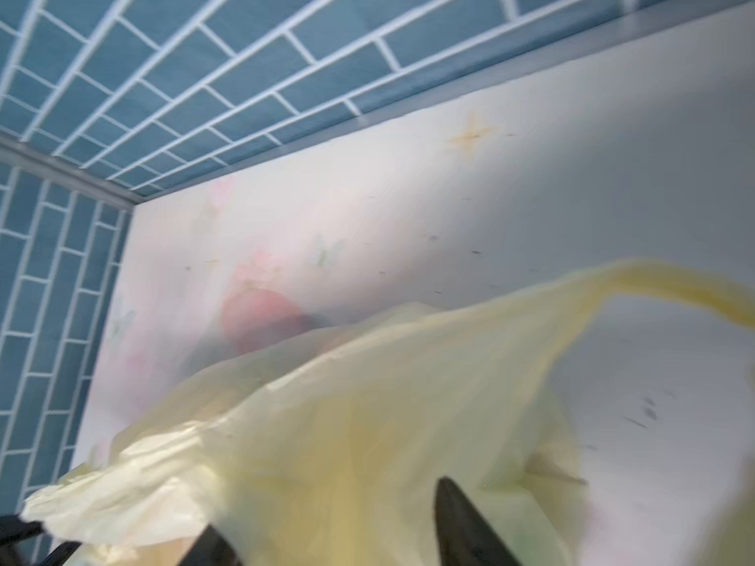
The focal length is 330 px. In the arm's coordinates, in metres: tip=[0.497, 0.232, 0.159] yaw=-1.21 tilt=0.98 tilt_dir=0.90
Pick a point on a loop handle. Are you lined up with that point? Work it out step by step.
Loop handle: at (689, 290)
Going straight down, the gripper lands at: (479, 461)
Error right in the picture ≈ 0.110 m
Error up in the picture ≈ 0.077 m
Picture right, in the arm's axes = (cos(yaw), sin(yaw)) = (cos(-1.21), sin(-1.21)) = (0.353, -0.936)
Picture up, in the arm's axes = (-sin(yaw), cos(yaw)) = (0.936, 0.353)
Move = error right × picture right + error up × picture up = 0.110 × (0.353, -0.936) + 0.077 × (0.936, 0.353) = (0.111, -0.076) m
Target = tip + move = (0.497, 0.232) + (0.111, -0.076) = (0.608, 0.156) m
Distance to move = √(0.111² + (-0.076)²) = 0.135 m
Lined up (within 0.02 m)? 0.135 ≥ 0.02, so no
